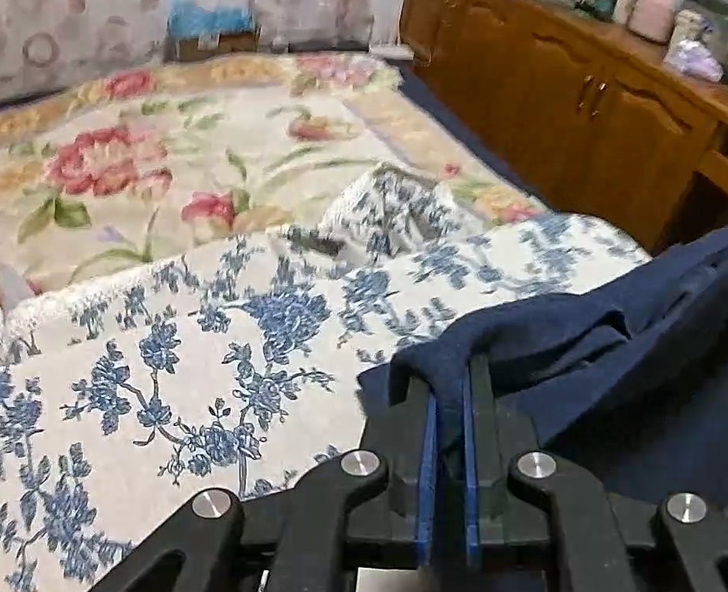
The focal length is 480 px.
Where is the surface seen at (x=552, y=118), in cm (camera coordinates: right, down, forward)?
(56.1, -53.9, 132.4)

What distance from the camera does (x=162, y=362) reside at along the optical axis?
240 millimetres

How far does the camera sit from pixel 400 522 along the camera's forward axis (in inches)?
2.90

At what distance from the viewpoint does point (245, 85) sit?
1.060 metres

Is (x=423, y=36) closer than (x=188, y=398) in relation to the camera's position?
No

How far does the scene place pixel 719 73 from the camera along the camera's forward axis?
37.53 inches

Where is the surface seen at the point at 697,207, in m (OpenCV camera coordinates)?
(0.886, -0.227, 1.061)

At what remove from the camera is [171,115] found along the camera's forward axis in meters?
0.938

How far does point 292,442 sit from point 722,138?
1171 millimetres

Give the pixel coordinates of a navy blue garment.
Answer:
[632, 354]

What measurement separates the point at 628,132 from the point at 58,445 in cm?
133.6

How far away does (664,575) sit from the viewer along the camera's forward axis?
0.181ft

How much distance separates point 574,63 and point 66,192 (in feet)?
4.297

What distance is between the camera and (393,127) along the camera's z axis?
1005 mm

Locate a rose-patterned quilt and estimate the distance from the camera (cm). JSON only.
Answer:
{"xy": [154, 150], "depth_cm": 84.5}

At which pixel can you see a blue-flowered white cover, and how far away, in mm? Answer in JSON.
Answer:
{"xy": [154, 354], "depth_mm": 243}

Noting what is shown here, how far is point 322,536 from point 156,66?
1306 millimetres

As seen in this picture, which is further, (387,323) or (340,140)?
(340,140)

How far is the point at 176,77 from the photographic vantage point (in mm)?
1046

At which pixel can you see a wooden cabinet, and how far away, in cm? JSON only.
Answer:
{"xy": [585, 119], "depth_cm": 121.4}
